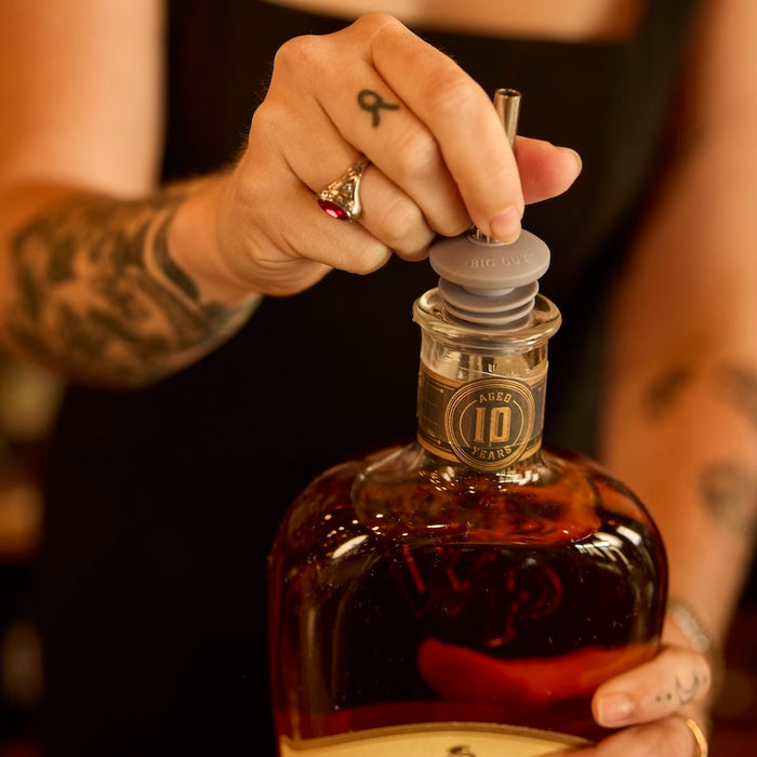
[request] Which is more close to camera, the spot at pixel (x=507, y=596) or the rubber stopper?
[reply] rubber stopper
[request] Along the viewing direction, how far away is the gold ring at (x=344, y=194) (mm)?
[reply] 443
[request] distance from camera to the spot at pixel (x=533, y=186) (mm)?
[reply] 443
